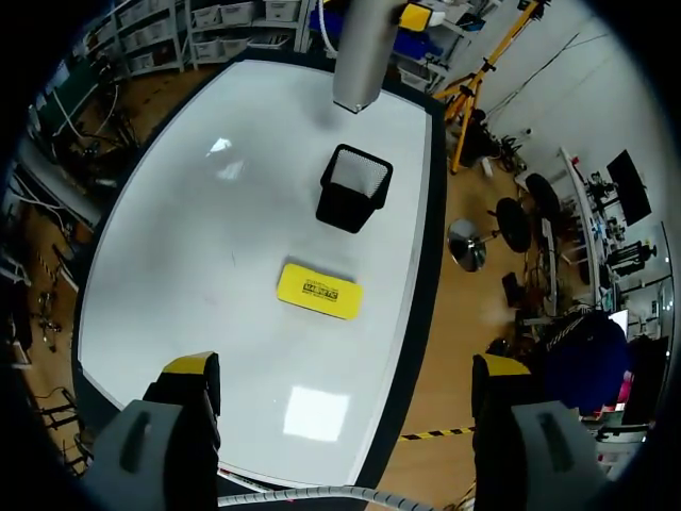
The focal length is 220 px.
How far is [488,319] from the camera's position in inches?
51.55

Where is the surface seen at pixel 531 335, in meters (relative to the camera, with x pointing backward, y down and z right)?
(-1.277, 0.608, 1.500)

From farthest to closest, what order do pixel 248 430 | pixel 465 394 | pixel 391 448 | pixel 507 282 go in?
pixel 507 282
pixel 465 394
pixel 391 448
pixel 248 430

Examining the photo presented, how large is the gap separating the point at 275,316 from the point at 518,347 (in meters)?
1.94

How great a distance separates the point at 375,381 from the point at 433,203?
336mm

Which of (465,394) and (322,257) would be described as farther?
(465,394)

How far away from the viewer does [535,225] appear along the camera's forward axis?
1.79m

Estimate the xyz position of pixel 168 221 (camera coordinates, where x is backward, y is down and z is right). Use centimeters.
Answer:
(-27.9, -6.3, -29.1)

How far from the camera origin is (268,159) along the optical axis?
34.5cm

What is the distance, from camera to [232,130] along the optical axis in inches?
13.54

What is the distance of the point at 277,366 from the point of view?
0.899ft

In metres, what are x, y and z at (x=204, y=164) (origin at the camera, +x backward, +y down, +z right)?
(-0.315, -0.171, -0.252)

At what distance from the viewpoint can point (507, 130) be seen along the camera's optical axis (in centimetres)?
176.3

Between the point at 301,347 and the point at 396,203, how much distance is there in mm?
281

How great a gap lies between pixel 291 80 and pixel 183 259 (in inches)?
18.91

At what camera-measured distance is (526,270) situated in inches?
60.75

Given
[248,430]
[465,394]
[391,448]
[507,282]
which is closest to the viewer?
[248,430]

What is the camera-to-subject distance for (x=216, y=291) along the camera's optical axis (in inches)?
10.95

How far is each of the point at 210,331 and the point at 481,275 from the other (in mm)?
1602

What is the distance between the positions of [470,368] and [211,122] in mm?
1711

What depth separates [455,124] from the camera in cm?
168.3

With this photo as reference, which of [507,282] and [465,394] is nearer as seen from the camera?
[465,394]

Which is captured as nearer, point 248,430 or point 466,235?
point 248,430
